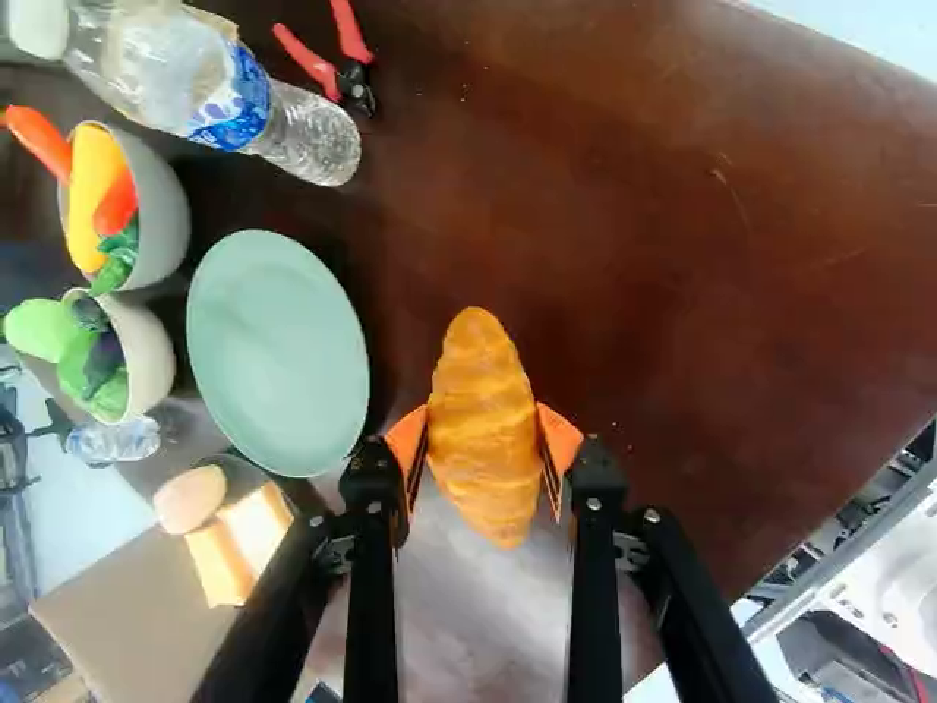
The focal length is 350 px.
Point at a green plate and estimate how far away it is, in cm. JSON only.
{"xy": [277, 353], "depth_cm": 36.2}
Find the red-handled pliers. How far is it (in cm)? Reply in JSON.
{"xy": [355, 85], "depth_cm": 26.9}
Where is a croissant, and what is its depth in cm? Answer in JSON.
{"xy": [480, 425], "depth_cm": 16.7}
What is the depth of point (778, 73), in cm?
18.5
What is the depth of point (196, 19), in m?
0.17
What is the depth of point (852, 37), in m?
0.17
